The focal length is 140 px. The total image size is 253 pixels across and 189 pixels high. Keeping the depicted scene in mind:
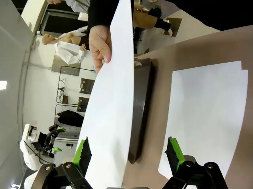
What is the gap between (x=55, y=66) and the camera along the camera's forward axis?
149.13 inches

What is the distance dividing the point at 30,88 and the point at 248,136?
15.204ft

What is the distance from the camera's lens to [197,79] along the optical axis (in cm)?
30.7

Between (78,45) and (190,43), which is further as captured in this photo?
(78,45)

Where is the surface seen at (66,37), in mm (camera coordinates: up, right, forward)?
(887, -882, 1791)

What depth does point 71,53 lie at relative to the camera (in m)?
1.78

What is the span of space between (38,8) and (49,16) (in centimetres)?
63.5

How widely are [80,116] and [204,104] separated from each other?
4.03 m

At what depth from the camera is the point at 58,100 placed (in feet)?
12.88

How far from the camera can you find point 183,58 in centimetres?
35.8

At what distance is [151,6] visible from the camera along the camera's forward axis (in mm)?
2402

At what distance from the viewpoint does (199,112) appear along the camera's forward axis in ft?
0.95

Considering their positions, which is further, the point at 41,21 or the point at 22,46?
the point at 41,21

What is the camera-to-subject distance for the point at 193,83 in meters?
0.32

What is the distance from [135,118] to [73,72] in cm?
387.9

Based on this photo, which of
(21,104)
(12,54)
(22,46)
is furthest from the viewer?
(21,104)

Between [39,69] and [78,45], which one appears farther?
[39,69]

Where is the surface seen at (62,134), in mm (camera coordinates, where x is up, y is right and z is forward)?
(-1115, -2066, 4138)

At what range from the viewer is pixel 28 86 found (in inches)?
140.25

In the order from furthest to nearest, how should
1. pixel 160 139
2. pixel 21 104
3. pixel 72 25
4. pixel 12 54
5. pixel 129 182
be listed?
1. pixel 72 25
2. pixel 21 104
3. pixel 12 54
4. pixel 129 182
5. pixel 160 139

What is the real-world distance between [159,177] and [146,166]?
8.3cm

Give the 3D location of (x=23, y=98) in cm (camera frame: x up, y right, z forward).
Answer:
(1.6, -313.6, 352.5)

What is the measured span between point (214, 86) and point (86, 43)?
6.100 ft
